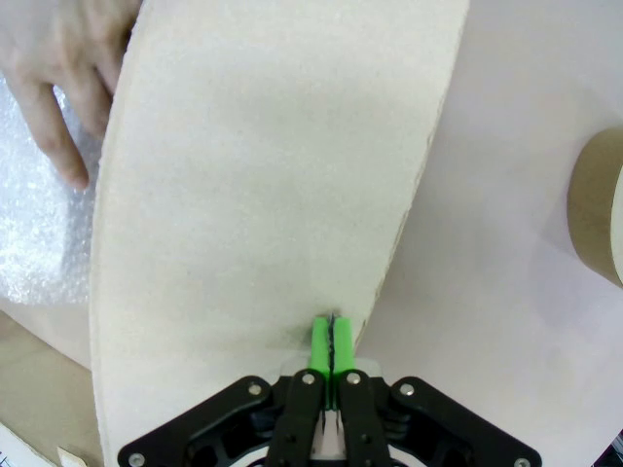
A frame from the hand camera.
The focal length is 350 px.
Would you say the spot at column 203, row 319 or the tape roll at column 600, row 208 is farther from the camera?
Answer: The tape roll at column 600, row 208
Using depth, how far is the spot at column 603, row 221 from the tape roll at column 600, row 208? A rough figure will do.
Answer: 8 mm
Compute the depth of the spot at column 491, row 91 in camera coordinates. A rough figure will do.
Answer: 178 mm
